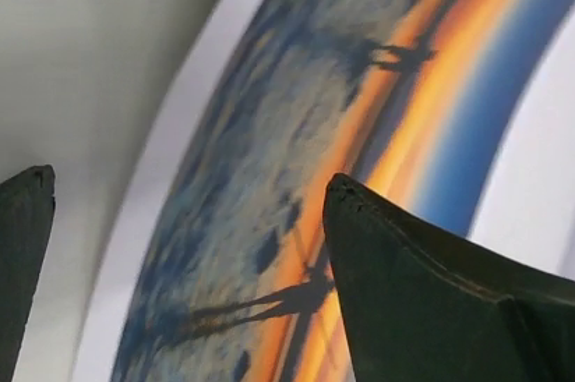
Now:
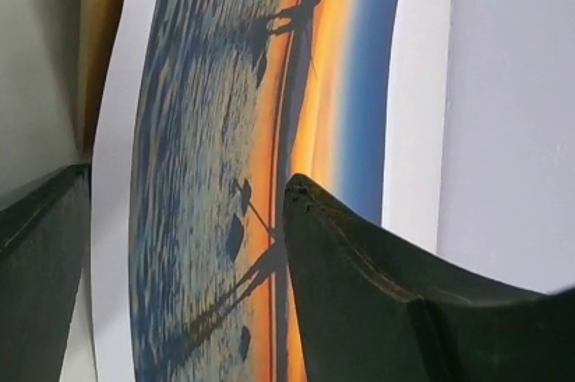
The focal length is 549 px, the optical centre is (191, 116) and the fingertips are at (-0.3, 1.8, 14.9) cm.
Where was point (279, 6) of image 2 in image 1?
[391, 40]
